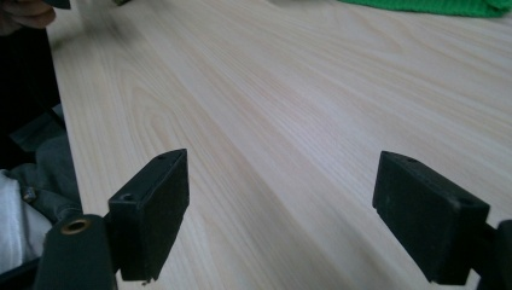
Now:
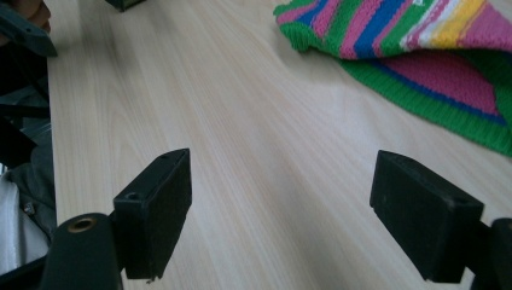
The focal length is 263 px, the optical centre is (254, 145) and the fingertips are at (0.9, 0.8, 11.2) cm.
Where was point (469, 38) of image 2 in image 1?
out of view
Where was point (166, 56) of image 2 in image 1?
[167, 24]
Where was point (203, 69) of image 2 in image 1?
[204, 24]
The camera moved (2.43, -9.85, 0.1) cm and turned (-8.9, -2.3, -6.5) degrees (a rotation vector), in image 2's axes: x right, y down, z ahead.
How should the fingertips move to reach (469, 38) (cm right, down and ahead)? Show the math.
Match in image 1: out of view, so can't triangulate
Depth ≈ 14.6 cm
Right of the camera = (x − centre x) × depth / focal length = (469 − 254) × 14.6 / 263 = 11.9 cm
Down from the camera = (y − centre y) × depth / focal length = (38 − 145) × 14.6 / 263 = -5.9 cm
From the fingertips = (right, down, depth) − fingertips = (11.9, -5.9, 14.6) − (0.9, 0.8, 11.2) = (11.0, -6.7, 3.4) cm
Would closing now pinch that exact spot? no
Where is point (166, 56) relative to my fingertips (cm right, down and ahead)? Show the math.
Match in image 1: (167, 24)
Lens distortion: small
Corrected for the turn = (167, 24) rotated by (8.9, 2.3, 6.5) degrees = (189, -37)
Parallax in y = -37 − 56 = -93 px
Pixels from centre = -37 − 145 = -182 px
Depth = (focal length × move down − pixels from centre × move ahead) / parallax = (263 × (-9.85) − (-182) × 0.1) / (-93) = (-2590.55 − (-18.2)) / (-93) = -2572.35 / (-93) = 27.7 cm
Right of the camera ≈ -9.4 cm
Down from the camera ≈ -9.5 cm
From the fingertips = (right, down, depth) − fingertips = (-9.4, -9.5, 27.7) − (0.9, 0.8, 11.2) = (-10.3, -10.3, 16.5) cm
Would closing now pinch that exact spot? no
